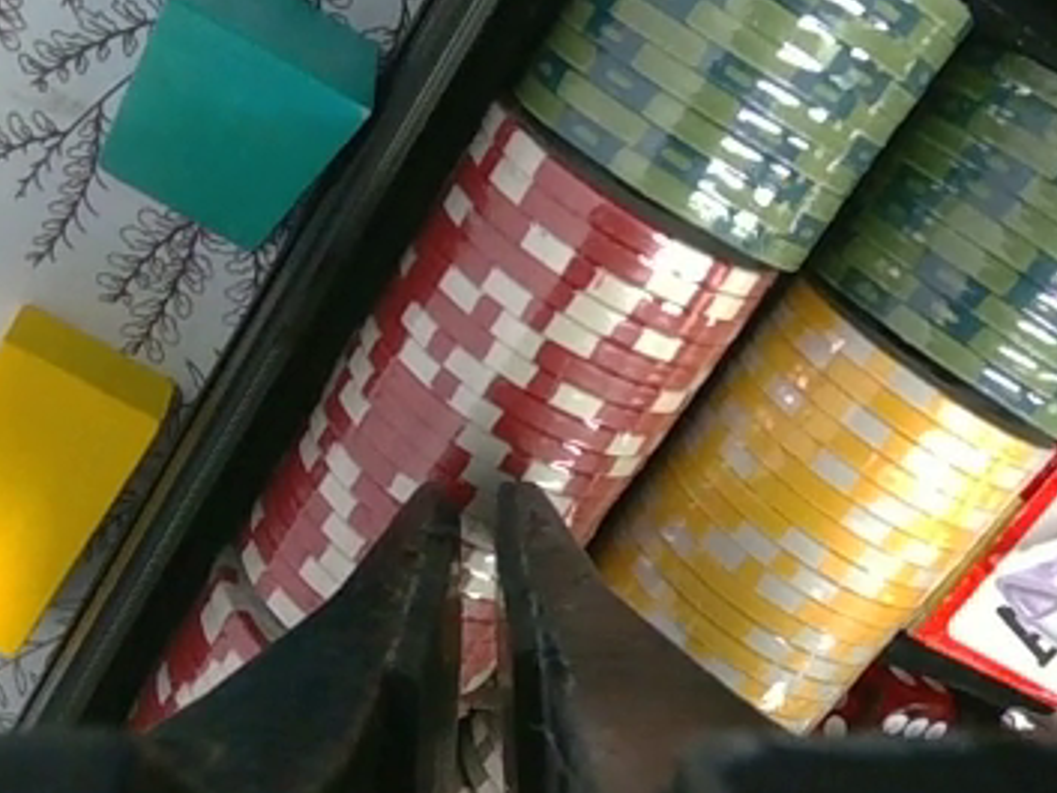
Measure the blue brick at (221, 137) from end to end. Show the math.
True span ≈ 3.0 cm
Opposite edges: (180, 213), (298, 1)
Span in pixels = √((298 − 180)² + (213 − 1)²) = 243 px
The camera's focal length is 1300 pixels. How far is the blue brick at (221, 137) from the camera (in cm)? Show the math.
Distance from the camera = focal length × true span ÷ span in pixels = 1300 × 3.0 ÷ 243 = 16.0 cm
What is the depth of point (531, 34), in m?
0.143
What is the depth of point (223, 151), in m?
0.155
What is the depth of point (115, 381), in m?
0.186
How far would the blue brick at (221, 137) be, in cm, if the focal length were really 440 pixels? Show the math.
Distance from the camera = focal length × true span ÷ span in pixels = 440 × 3.0 ÷ 243 = 5.4 cm
